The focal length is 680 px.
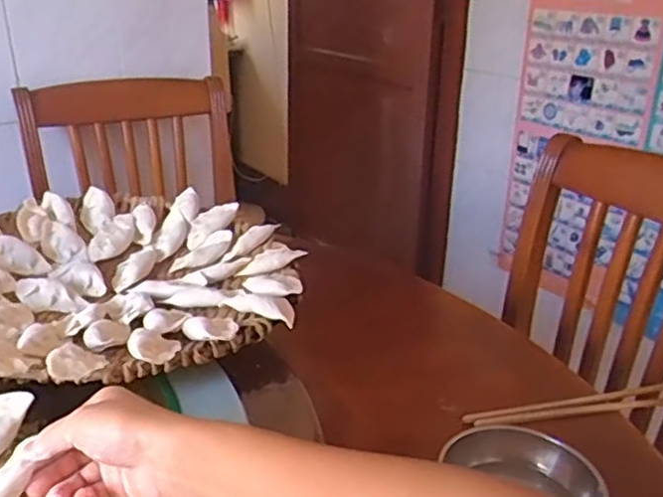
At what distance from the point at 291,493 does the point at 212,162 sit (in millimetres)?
1196

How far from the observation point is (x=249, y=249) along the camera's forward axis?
30.05 inches

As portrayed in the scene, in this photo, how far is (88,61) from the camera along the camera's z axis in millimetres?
1381

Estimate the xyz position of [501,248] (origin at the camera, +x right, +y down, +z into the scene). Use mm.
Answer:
(538, 2, 2156)

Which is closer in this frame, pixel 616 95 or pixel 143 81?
pixel 143 81

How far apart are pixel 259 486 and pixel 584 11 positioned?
1822 mm

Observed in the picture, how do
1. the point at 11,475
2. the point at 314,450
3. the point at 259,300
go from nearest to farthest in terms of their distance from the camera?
1. the point at 314,450
2. the point at 11,475
3. the point at 259,300

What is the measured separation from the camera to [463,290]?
2345mm

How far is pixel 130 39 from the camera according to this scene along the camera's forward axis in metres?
1.410

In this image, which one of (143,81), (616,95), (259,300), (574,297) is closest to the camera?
(259,300)

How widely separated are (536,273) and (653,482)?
0.494 m

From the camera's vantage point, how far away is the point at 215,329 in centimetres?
58.6

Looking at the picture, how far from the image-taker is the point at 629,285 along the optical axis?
1.858 meters

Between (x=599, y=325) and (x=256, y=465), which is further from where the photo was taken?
(x=599, y=325)

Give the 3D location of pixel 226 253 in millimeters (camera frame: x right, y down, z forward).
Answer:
(-122, 6, 778)

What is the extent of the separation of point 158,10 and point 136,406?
1.210 m

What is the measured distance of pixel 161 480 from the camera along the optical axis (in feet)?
1.214

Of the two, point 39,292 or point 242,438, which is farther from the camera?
point 39,292

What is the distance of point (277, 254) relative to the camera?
72.9 centimetres

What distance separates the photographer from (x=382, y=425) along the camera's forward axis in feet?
2.106

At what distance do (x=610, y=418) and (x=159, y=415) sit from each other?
446mm

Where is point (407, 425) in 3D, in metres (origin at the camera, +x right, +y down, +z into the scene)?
(0.070, 0.166, 0.632)

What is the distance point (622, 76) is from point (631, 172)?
94.5 centimetres
